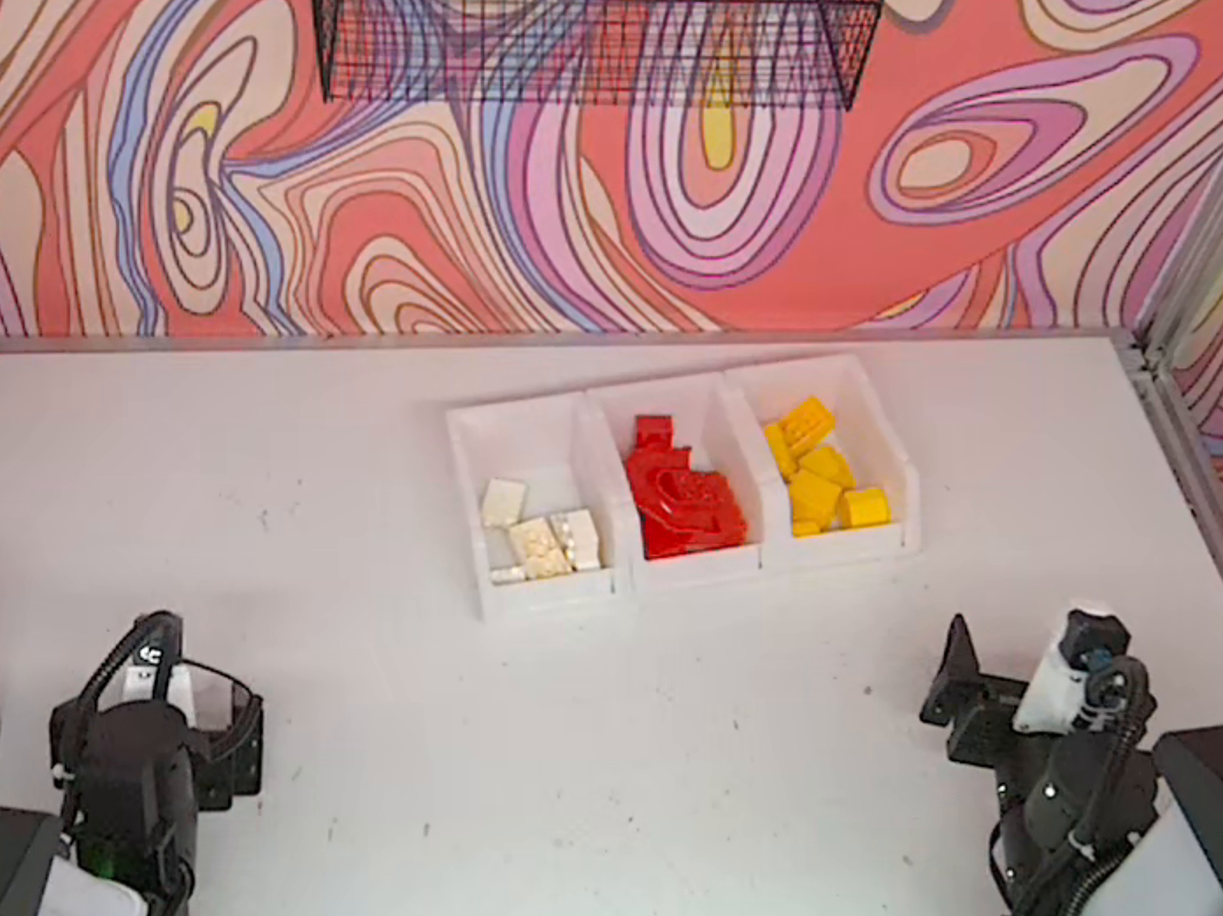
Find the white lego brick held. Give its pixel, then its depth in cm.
(541, 551), 106.4 cm
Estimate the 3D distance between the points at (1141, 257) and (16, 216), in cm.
105.9
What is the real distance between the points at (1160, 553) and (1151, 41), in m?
0.429
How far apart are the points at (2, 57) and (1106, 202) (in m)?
0.979
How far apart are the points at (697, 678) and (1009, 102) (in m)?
0.560
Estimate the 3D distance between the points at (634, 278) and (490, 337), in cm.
15.7
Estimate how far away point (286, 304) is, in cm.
126.2
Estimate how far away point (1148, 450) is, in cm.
118.6
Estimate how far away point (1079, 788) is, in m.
0.713
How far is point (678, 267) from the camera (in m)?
1.241
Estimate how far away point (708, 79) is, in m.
1.099
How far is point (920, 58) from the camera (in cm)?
105.8
